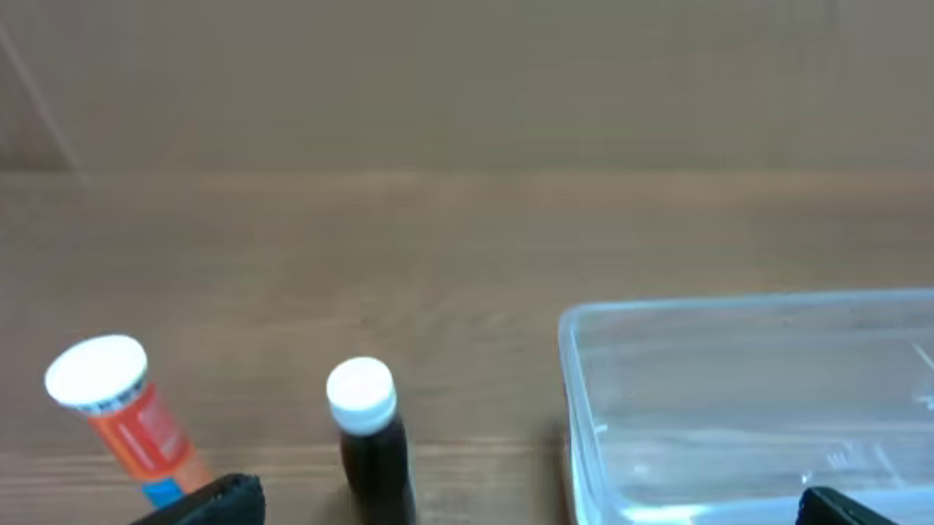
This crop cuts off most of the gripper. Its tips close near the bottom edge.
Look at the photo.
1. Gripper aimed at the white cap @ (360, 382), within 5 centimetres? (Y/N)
N.
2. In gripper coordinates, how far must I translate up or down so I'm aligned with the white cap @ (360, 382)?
Down: 7.4 centimetres.
